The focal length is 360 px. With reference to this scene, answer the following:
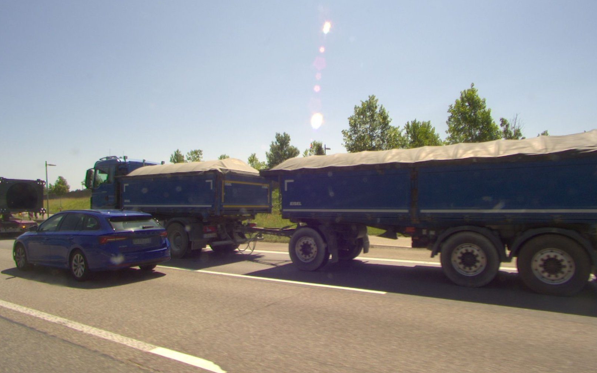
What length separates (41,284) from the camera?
281 inches

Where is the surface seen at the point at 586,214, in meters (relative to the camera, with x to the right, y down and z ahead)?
(4.59, 0.42, 5.78)

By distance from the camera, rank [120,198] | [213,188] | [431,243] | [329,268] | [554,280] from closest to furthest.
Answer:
[554,280] < [431,243] < [329,268] < [213,188] < [120,198]

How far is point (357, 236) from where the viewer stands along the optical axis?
874cm

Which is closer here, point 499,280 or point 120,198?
point 499,280

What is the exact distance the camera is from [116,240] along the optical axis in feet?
23.5

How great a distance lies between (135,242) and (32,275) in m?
3.02

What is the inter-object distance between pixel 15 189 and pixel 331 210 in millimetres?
21926

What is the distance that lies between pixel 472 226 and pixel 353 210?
7.74ft

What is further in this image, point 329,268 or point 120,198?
point 120,198

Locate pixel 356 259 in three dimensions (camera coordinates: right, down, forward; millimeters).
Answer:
(1691, 2059, 10549)

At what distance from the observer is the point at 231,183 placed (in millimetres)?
10563

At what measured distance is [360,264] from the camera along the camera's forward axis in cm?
956

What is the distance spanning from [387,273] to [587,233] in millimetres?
3754

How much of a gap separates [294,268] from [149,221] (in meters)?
3.55

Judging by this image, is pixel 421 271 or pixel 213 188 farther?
pixel 213 188

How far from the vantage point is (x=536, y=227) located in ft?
21.7

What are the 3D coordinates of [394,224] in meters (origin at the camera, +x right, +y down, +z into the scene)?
(2.08, 0.79, 7.85)

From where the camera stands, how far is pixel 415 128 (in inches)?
1884

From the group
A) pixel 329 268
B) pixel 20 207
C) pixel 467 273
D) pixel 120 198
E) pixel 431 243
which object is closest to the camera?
pixel 467 273

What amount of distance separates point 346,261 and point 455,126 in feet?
93.5

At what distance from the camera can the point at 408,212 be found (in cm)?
728

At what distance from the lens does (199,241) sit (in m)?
10.8
